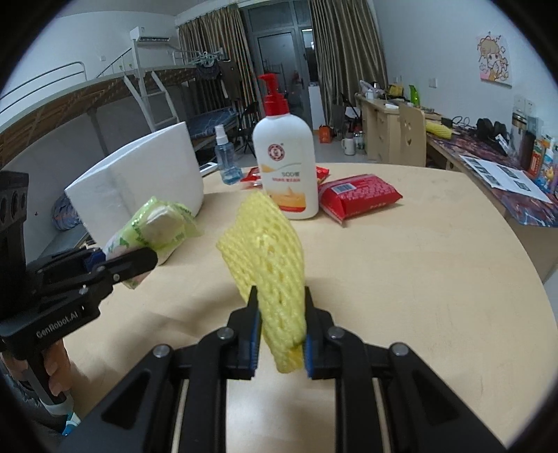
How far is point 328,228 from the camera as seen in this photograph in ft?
0.932

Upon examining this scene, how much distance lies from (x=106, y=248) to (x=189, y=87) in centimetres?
424.8

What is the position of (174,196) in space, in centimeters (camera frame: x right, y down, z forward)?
(-16.0, -6.2, 29.6)

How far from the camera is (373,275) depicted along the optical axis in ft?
0.699

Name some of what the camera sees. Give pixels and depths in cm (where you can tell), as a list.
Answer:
- yellow foam net (269,258)
- red pack (359,197): 27.4 cm

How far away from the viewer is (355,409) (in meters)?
0.041

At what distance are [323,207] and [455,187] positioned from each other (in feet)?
0.998

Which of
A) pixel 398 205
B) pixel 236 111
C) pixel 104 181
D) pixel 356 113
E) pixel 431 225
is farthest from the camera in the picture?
pixel 236 111

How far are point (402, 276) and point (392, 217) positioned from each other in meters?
0.108

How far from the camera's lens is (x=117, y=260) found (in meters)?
0.120

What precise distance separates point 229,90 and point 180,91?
1.049 metres

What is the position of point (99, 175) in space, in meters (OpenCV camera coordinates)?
(-0.211, -0.073, 0.178)

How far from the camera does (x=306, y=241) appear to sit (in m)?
0.271

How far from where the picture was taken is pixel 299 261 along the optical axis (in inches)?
4.26

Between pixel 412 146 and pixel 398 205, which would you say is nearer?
pixel 398 205

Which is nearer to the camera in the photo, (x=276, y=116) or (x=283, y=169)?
(x=276, y=116)

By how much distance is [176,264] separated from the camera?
0.897 ft

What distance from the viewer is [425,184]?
0.340 m
